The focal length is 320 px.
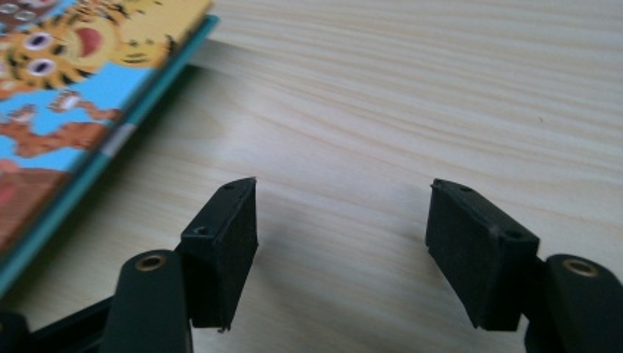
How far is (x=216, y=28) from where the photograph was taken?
0.168m

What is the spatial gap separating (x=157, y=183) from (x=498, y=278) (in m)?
0.115

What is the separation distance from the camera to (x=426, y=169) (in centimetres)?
12.2

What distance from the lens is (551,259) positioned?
0.206 ft

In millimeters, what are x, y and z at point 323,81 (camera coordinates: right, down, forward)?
(6, -43, 147)

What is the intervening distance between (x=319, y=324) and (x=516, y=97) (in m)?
0.125

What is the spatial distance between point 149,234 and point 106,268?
17mm

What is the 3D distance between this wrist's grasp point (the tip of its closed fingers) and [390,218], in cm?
2.1

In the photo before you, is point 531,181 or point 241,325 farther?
point 531,181

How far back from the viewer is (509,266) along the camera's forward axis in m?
0.064

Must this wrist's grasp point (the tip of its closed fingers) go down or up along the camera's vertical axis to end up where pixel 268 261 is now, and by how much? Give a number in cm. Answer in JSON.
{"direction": "down", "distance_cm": 2.2}

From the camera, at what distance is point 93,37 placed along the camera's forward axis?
0.388 feet

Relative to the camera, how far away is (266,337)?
0.314 feet

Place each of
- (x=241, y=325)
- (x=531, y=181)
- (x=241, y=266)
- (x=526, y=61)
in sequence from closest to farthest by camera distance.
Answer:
(x=241, y=266) < (x=241, y=325) < (x=531, y=181) < (x=526, y=61)

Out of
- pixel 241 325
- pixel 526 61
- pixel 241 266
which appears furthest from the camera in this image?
pixel 526 61

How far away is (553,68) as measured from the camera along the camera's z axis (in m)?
0.146

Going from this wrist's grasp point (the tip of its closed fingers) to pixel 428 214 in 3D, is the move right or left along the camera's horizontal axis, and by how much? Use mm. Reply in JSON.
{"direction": "right", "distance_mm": 31}

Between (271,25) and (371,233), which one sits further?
(271,25)

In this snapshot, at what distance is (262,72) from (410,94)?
6.9cm

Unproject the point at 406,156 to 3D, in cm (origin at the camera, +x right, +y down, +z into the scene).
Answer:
(3.7, -0.8, 12.6)

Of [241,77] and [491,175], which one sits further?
[241,77]

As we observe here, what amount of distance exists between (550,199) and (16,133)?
17.8 cm

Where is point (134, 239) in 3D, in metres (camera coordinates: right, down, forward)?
(-0.063, 0.022, 0.113)

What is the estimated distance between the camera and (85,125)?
9.8 cm

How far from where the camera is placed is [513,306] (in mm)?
67

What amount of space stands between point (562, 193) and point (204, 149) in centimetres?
13.7

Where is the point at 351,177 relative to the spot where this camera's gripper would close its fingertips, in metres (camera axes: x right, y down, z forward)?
(0.007, -0.006, 0.010)
